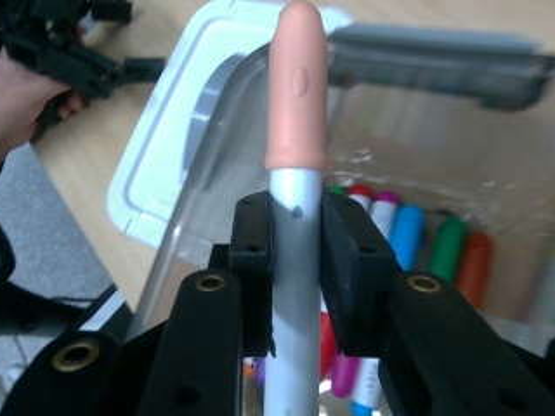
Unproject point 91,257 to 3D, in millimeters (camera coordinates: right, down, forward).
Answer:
(-552, 146, 1084)

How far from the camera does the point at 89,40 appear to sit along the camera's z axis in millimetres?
411

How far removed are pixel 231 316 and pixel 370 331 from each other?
3.2 centimetres

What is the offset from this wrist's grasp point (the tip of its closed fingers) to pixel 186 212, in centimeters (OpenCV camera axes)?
(-4.5, -0.4, 6.0)

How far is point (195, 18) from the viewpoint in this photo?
0.354 metres

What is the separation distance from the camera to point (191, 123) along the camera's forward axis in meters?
0.292

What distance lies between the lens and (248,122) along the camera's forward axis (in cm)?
19.5

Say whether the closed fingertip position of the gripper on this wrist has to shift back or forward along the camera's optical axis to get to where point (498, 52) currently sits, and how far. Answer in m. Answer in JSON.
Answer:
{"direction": "forward", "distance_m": 0.038}

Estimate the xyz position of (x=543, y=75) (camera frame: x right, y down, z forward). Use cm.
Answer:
(9.9, -5.0, 14.5)

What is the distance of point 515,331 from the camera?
234 millimetres

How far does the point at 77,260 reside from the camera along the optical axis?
3.596 ft

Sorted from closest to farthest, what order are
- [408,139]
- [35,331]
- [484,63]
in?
[484,63]
[408,139]
[35,331]

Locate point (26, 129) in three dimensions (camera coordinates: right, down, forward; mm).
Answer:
(-246, -78, 355)

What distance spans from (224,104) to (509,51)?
4.73 inches

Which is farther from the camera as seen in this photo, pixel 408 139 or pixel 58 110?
pixel 58 110

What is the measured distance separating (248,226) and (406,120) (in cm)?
15.3

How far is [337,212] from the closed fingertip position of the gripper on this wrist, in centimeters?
2.4

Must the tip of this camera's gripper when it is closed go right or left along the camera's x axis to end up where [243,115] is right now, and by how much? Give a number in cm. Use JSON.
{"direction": "left", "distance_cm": 2.0}

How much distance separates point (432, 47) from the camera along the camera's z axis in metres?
0.160

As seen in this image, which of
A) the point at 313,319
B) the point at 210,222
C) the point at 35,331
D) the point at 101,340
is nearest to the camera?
the point at 101,340

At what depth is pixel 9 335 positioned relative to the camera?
0.480 metres

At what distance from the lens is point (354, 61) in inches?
6.99

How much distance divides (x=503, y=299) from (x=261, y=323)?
218 mm

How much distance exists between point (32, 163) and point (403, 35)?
141.3 cm

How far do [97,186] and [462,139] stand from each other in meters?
0.309

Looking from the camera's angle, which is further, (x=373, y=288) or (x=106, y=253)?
(x=106, y=253)
